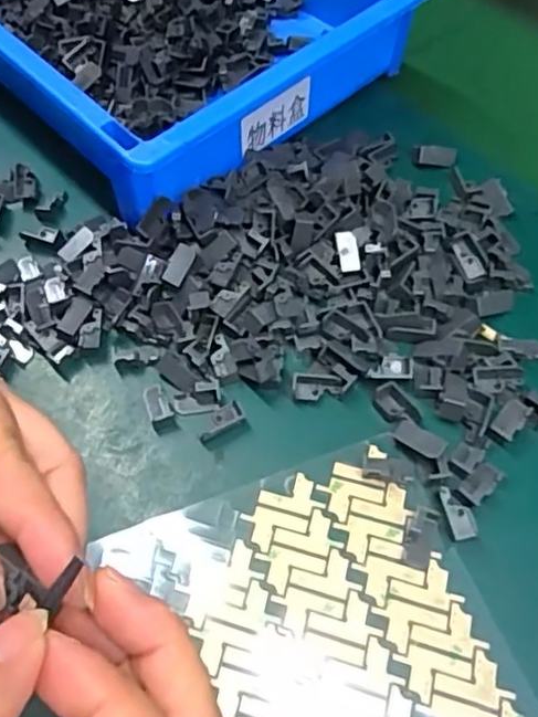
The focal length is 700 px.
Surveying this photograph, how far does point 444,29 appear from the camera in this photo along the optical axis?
459 mm

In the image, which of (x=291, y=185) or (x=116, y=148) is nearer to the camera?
(x=116, y=148)

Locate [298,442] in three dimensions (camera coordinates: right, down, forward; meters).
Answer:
(0.012, 0.035, 0.318)

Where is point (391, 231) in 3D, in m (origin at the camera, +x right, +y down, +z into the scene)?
(0.060, -0.065, 0.351)

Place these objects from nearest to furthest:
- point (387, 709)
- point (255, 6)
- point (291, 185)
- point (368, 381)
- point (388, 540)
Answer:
point (387, 709) → point (388, 540) → point (368, 381) → point (291, 185) → point (255, 6)

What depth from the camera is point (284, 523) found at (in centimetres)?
29.9

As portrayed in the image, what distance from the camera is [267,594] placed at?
11.21 inches

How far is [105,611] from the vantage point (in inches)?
6.93

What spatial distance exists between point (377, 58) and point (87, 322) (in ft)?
0.731

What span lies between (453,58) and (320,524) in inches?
12.66

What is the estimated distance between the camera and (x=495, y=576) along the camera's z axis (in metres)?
0.287

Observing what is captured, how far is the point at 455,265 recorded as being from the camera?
0.352 metres

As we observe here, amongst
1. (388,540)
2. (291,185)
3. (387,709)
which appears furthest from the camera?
(291,185)

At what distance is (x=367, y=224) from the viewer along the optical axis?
1.170 feet

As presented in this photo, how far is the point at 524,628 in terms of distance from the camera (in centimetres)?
27.8

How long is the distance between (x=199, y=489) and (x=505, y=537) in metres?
0.124

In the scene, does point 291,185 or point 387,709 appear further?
point 291,185

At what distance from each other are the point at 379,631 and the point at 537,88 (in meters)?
0.335

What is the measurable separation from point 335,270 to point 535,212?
119mm

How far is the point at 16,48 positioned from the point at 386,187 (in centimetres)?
20.6

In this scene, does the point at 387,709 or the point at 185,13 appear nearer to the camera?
the point at 387,709

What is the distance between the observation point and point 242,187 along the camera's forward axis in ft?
1.192

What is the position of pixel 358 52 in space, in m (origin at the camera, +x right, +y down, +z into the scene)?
(0.048, -0.167, 0.369)
